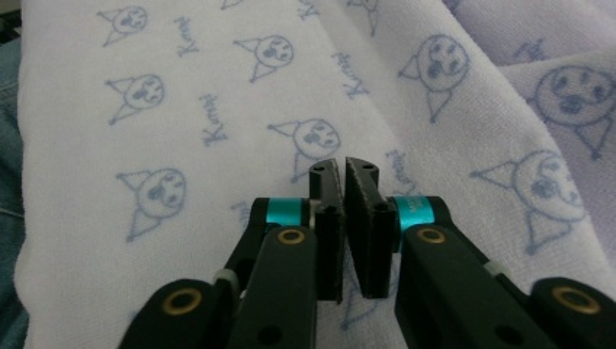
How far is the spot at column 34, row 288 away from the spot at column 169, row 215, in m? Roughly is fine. roughly 0.06 meters
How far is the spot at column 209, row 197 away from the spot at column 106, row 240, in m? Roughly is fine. roughly 0.05 meters
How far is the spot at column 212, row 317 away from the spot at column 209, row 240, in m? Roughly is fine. roughly 0.07 meters
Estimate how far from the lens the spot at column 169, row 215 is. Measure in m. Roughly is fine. roughly 0.14 meters
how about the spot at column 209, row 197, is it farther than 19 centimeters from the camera no
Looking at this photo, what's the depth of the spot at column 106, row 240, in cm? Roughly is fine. roughly 14 centimeters
